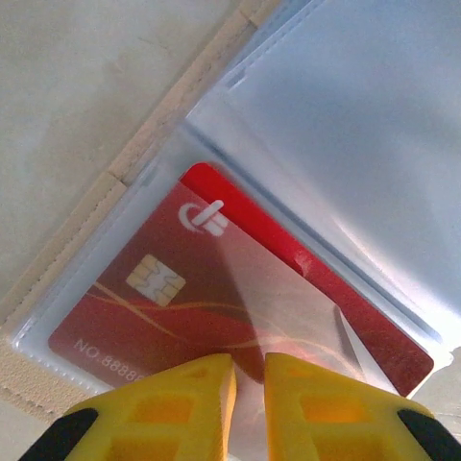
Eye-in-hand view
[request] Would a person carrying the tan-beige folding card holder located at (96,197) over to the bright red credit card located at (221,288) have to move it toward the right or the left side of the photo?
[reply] right
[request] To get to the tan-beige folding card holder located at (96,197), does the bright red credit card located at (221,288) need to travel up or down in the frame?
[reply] up
